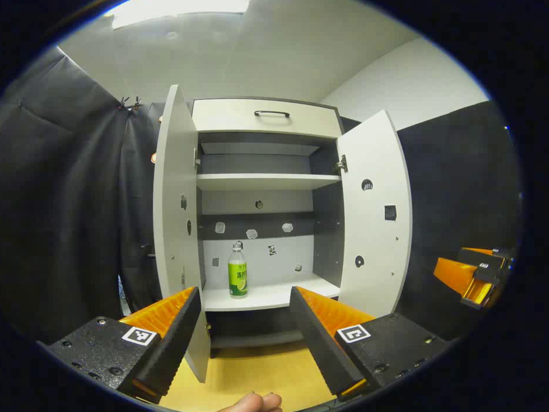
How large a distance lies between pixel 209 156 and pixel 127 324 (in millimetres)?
779

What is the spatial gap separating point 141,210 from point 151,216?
0.061m

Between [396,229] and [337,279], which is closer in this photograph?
[396,229]

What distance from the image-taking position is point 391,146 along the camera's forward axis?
361 mm

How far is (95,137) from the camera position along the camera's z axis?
42.5 centimetres

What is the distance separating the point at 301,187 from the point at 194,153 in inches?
17.37

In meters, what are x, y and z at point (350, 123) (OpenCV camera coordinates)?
(0.485, -0.564, 0.981)

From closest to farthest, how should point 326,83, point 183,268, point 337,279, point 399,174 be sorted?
1. point 183,268
2. point 399,174
3. point 337,279
4. point 326,83

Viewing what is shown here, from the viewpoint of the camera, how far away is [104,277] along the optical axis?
1.466 feet

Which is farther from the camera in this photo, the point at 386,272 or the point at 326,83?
the point at 326,83

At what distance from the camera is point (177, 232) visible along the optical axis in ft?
0.913

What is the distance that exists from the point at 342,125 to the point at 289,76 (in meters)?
1.602

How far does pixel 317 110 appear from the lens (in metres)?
0.573

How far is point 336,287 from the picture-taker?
1.967 feet

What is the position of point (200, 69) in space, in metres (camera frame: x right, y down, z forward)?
(-0.670, -1.599, 1.295)

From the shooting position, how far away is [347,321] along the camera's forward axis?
88 mm

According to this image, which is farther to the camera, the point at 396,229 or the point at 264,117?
the point at 264,117

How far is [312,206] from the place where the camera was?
2.661 ft

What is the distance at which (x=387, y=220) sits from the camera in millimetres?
390

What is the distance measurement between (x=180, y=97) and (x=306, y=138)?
43.5 cm

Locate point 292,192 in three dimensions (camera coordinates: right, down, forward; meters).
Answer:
(0.080, -0.065, 0.794)

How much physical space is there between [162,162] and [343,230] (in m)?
0.551

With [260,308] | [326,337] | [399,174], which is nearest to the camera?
[326,337]
